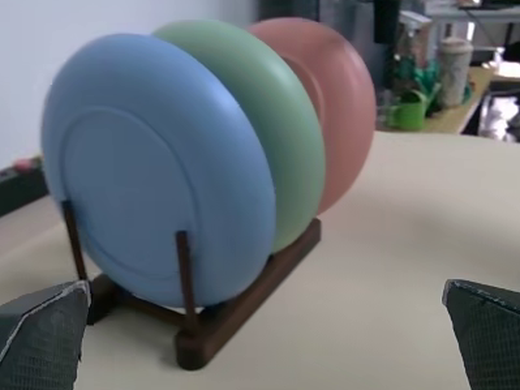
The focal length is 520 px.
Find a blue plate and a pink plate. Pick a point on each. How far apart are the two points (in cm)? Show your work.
Blue plate: pixel (154, 154), depth ≈ 29.4 cm
Pink plate: pixel (332, 75), depth ≈ 42.0 cm
Difference across the image ≈ 15.8 cm
Depth difference = 42.0 - 29.4 = 12.6 cm
Straight-line distance = √(difference across the image² + depth difference²) = √(15.8² + 12.6²) = 20.2 cm
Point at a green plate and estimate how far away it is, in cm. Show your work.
Pixel: (275, 102)
Edge pixels: (206, 21), (314, 216)
Span in pixels = √((314 - 206)² + (216 - 21)²) = 223 px
Real span ≈ 15.3 cm
Distance = focal length × real span / span in pixels = 520 × 15.3 / 223 = 35.7 cm
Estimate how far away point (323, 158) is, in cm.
35.5
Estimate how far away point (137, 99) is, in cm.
28.5
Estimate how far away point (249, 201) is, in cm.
29.1
